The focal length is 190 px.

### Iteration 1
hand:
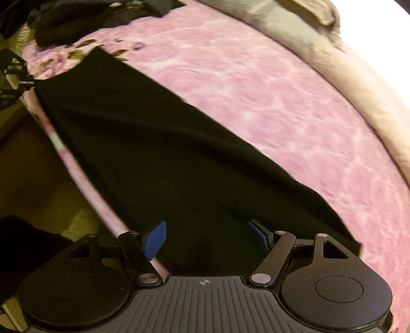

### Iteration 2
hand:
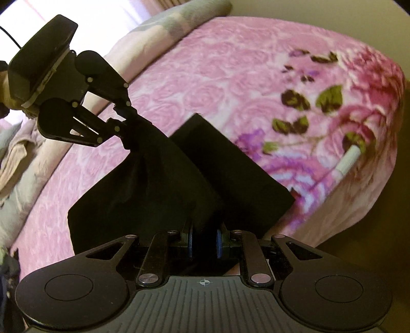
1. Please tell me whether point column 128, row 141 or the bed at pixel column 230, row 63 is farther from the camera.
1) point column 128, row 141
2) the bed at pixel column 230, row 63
2
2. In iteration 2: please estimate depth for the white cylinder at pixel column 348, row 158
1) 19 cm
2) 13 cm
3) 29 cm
1
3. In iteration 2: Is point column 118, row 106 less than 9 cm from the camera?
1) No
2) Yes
1
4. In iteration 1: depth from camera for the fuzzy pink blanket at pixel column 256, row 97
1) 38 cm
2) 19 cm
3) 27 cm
1
